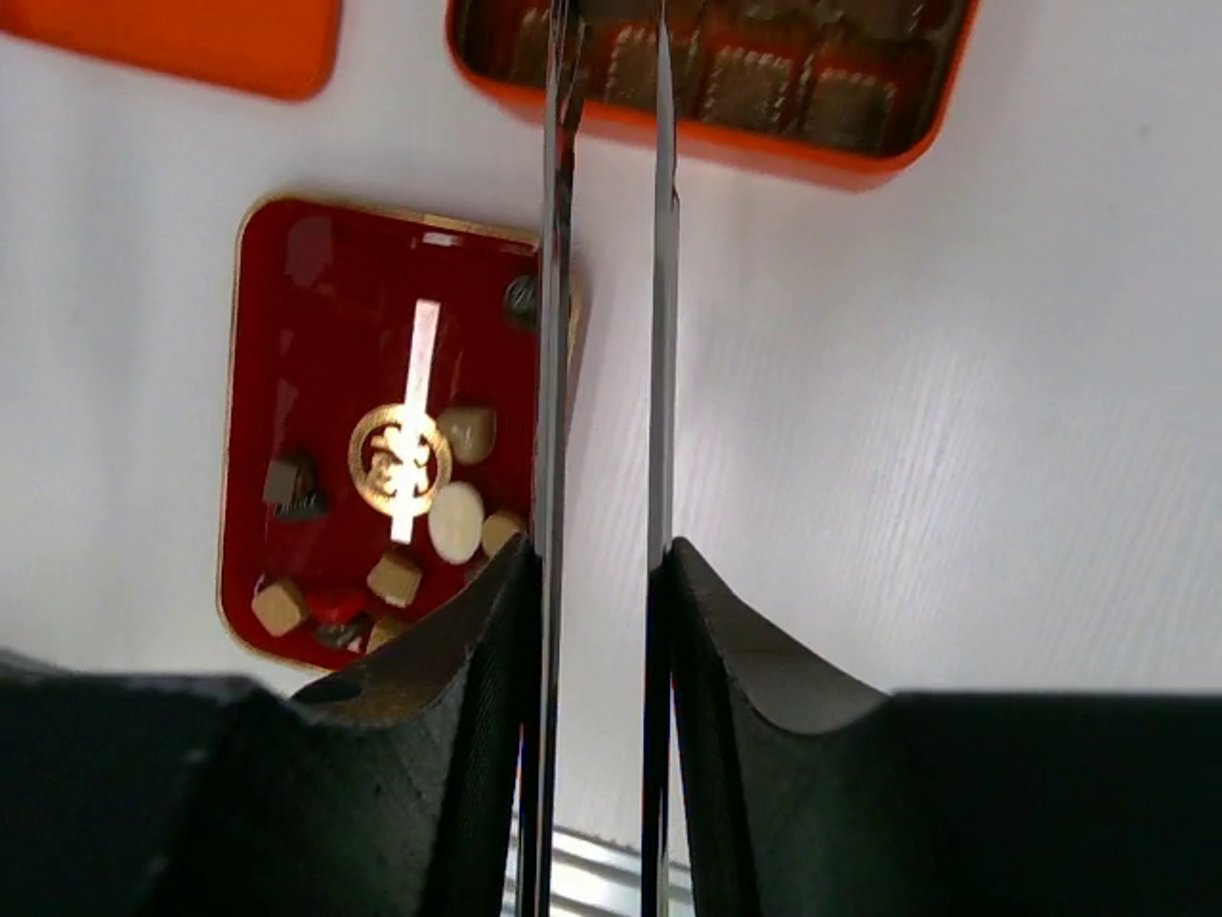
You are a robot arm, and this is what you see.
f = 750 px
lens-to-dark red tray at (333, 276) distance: 35.8 cm
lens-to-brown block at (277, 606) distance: 39.5 cm
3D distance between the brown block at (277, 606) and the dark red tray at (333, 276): 17.6 cm
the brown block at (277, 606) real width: 2.7 cm
